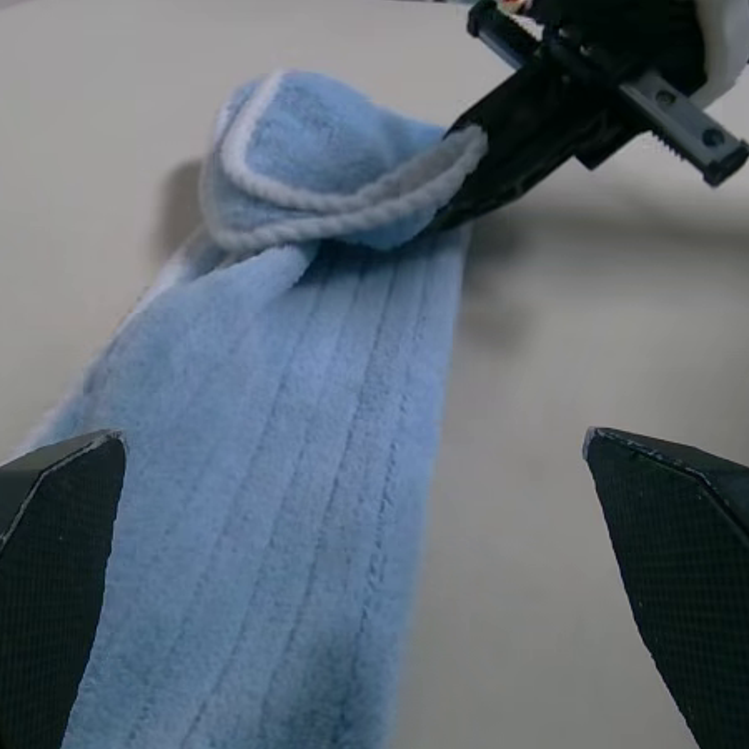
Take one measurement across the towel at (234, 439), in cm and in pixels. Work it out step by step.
Actual size ≈ 9.8 cm
Edge pixels: (55, 411), (429, 471)
Size in the image = √((429 - 55)² + (471 - 411)²) = 379 px
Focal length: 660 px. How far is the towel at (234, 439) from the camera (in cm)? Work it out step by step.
Depth = focal length × actual size / size in the image = 660 × 9.8 / 379 = 17.1 cm
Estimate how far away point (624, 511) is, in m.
0.092
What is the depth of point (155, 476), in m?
0.151
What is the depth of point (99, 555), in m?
0.089
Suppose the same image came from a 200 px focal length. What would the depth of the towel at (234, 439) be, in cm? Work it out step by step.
Depth = focal length × actual size / size in the image = 200 × 9.8 / 379 = 5.2 cm
